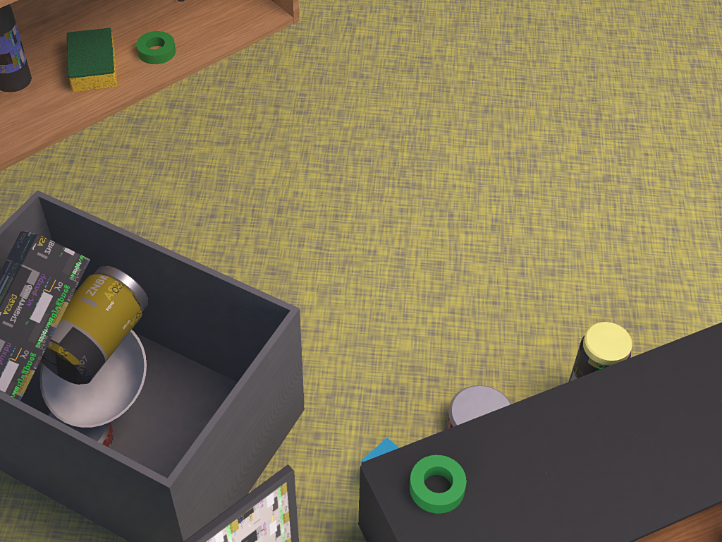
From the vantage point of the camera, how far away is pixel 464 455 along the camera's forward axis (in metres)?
1.200

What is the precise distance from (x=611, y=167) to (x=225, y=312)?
71.1cm

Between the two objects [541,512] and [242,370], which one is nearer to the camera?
[541,512]

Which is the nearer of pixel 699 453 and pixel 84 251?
pixel 699 453

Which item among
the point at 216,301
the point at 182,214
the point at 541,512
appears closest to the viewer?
the point at 541,512

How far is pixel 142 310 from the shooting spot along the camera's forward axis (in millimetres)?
1319

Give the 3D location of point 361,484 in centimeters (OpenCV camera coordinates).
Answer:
(0.0, 24.1, 121.3)

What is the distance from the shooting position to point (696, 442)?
1215mm

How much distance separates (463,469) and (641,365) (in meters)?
0.262

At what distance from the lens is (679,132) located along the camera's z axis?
1.744 meters

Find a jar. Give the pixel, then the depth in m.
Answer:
[94, 324], 1.253 m

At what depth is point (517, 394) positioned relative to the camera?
142.3 centimetres

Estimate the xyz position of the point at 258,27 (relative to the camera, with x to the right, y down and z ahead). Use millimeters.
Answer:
(-179, -425, 1876)

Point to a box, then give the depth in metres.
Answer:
[32, 304], 1.184 metres

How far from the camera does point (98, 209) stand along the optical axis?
5.310ft

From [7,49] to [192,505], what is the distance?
2.915ft

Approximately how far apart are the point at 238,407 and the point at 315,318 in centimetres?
33.7

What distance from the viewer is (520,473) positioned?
1.186 meters

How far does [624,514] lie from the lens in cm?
115.7
